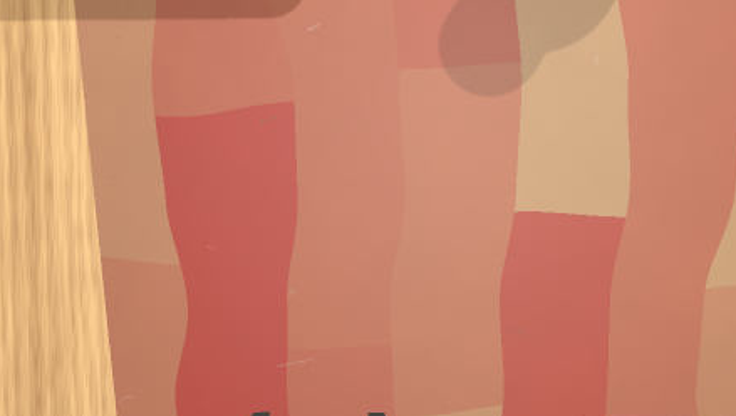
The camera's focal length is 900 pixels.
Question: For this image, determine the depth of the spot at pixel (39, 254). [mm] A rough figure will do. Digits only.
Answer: 353

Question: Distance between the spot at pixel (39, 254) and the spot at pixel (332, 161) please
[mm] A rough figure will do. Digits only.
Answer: 120

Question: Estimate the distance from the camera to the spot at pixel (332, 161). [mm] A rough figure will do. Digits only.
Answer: 344

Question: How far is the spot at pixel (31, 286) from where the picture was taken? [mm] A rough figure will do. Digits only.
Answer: 357

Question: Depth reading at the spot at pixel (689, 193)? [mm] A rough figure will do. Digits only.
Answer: 352

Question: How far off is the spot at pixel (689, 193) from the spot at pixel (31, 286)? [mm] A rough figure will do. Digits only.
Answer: 260

